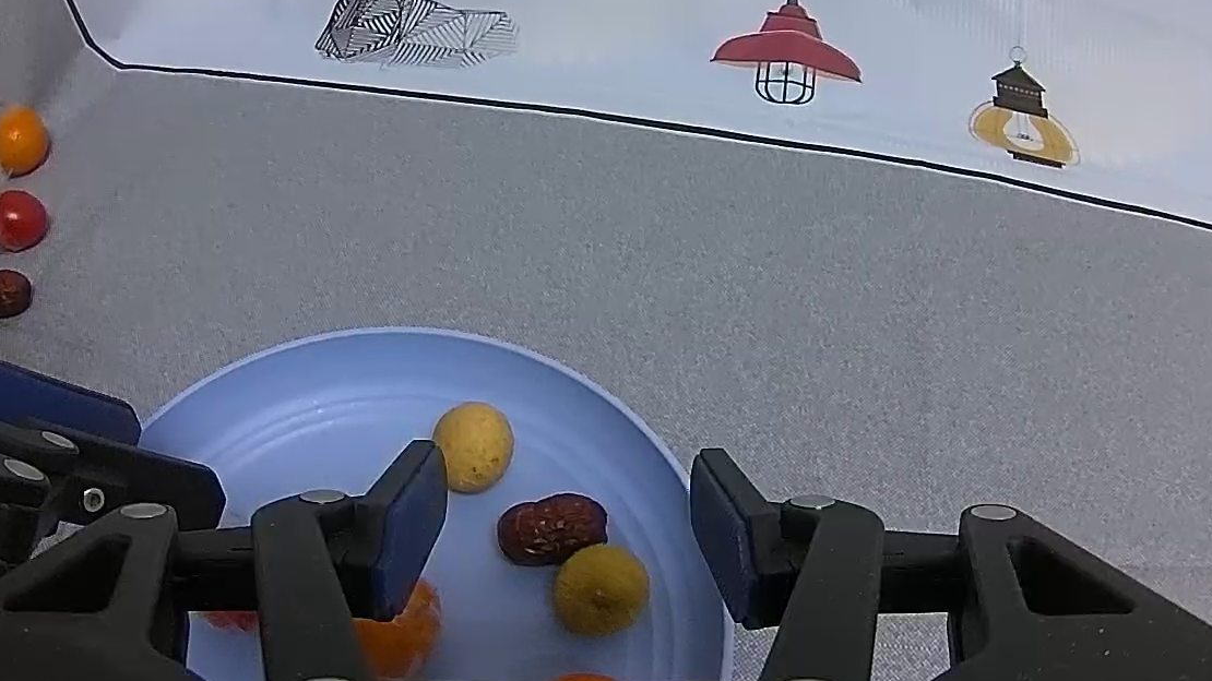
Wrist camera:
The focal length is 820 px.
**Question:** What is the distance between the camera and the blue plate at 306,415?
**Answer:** It's about 26.7 cm away.

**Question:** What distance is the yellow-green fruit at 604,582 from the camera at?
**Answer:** About 20.9 cm from the camera.

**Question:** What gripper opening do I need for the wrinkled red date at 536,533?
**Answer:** Maybe 2.0 cm.

